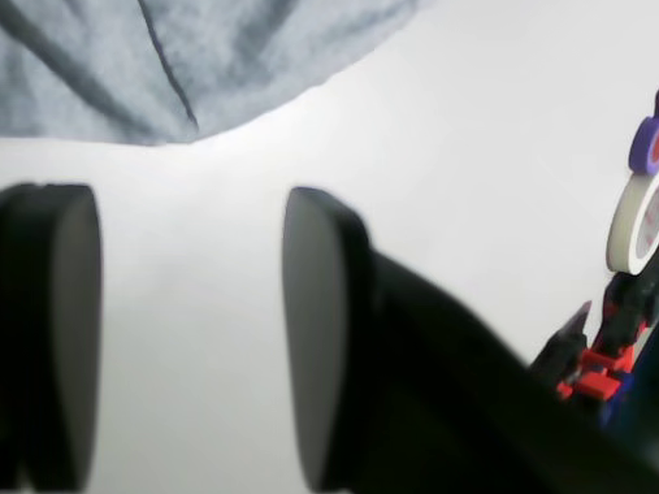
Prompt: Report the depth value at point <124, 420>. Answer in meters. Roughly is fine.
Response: About 0.29 m from the camera.

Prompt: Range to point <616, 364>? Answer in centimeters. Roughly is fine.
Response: It's roughly 73 cm from the lens.

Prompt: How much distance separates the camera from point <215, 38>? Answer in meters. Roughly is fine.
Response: Estimated at 0.27 m.

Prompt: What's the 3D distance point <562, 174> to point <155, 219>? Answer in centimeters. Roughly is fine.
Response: approx 42 cm

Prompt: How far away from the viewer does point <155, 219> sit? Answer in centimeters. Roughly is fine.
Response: 28 cm.

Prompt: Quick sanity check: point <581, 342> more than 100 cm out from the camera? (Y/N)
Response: N

